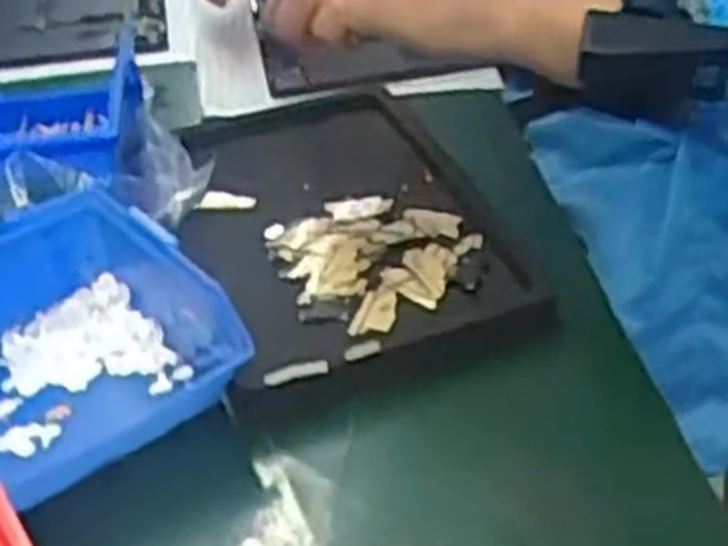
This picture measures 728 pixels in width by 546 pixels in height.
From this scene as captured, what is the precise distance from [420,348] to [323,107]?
0.236 metres

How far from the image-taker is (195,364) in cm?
54.5

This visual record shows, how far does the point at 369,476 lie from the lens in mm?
468

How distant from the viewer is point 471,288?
0.546 m

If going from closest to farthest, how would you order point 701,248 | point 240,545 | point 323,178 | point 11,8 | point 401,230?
point 240,545
point 401,230
point 323,178
point 701,248
point 11,8

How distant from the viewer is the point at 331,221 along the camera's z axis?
604 mm

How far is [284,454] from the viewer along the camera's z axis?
1.603ft

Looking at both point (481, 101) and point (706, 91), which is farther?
point (481, 101)

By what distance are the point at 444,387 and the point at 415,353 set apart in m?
0.022

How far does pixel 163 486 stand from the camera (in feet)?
1.596

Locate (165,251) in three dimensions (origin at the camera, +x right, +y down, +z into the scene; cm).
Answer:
(-8.6, -0.9, 51.3)

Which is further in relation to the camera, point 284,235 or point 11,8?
point 11,8

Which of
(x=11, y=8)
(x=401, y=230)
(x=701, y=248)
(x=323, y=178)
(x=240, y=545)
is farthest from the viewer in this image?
(x=11, y=8)

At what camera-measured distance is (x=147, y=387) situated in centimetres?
53.2

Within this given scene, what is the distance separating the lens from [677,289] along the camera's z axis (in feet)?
2.581

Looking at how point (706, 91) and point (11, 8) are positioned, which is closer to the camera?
point (706, 91)

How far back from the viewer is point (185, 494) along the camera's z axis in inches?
18.86

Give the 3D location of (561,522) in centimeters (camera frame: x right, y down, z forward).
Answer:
(7.7, 9.8, 44.5)

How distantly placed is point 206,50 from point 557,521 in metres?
0.472

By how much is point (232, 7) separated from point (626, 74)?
37.8 centimetres

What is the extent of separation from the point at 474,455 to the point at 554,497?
0.037 meters

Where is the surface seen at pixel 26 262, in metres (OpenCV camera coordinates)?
(-0.153, -0.004, 0.543)

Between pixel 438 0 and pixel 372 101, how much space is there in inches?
6.84
